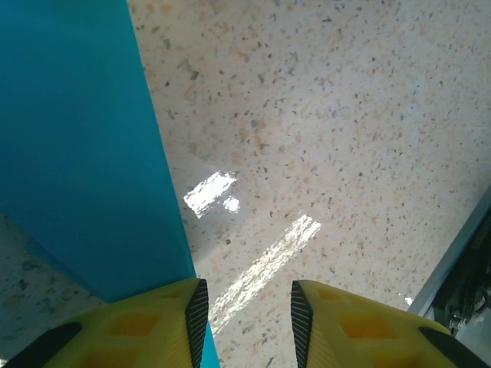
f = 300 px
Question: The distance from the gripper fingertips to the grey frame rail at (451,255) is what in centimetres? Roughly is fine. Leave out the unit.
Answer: 27

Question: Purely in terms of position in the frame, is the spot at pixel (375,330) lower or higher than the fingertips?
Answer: lower

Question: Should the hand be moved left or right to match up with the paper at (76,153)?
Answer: left

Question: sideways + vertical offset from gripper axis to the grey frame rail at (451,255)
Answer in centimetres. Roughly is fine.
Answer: right: 19, then down: 11

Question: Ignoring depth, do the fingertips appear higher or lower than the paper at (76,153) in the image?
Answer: lower

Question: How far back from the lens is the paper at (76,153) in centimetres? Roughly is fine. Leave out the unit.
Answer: 8

